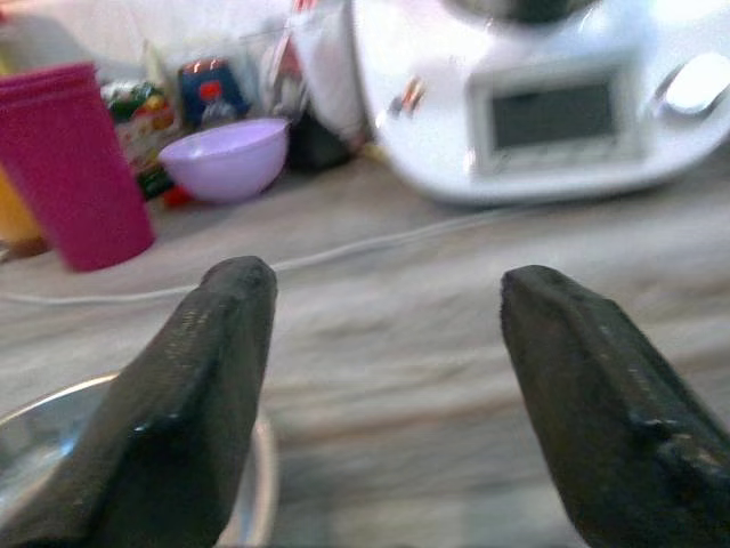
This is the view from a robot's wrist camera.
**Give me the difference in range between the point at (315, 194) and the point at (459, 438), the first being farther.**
That's about 27.4 centimeters.

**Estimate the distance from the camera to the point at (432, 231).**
Maybe 33.6 centimeters.

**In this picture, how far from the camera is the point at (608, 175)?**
I'd estimate 29.5 centimeters.

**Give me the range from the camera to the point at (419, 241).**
It's 32.6 centimeters away.

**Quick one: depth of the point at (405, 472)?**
Maybe 16.8 centimeters.

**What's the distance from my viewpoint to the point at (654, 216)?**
The camera is 29.7 centimeters from the point at (654, 216).

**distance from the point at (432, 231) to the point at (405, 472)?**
roughly 19.9 centimeters

